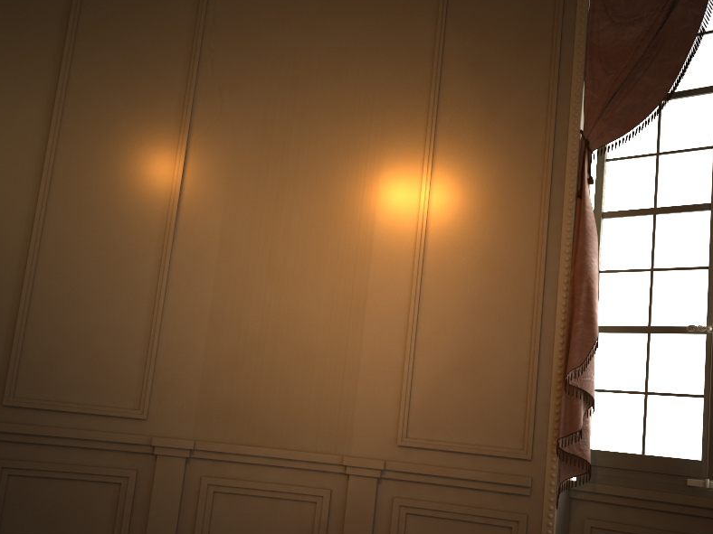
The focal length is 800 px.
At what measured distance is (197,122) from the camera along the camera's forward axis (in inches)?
179

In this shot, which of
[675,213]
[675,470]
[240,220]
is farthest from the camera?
[240,220]

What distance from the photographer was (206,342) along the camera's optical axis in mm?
4336

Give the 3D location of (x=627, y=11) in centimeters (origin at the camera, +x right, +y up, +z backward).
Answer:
(141, 133, -421)

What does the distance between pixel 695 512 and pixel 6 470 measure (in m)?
3.34

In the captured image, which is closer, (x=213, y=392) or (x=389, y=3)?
(x=213, y=392)

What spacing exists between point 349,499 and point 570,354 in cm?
135

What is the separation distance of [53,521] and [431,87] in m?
3.06

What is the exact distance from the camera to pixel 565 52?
4.34 meters

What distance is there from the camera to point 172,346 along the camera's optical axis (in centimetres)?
431

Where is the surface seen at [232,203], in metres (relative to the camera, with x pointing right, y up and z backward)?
(-0.69, 0.35, -4.49)

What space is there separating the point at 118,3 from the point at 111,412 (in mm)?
2260

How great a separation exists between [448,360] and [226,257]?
134 cm

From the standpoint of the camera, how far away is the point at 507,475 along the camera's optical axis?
12.8ft

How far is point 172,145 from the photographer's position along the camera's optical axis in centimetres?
451

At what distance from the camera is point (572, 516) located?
404cm

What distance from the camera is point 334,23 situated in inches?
186

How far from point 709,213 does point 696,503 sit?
4.63 feet

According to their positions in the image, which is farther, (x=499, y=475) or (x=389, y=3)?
(x=389, y=3)

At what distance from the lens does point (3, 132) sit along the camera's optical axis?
13.9 feet

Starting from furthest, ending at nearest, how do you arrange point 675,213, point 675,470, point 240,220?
point 240,220
point 675,213
point 675,470

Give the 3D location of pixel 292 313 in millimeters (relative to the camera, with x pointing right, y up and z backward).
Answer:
(-348, -258, -4385)

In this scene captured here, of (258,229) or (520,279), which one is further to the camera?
(258,229)
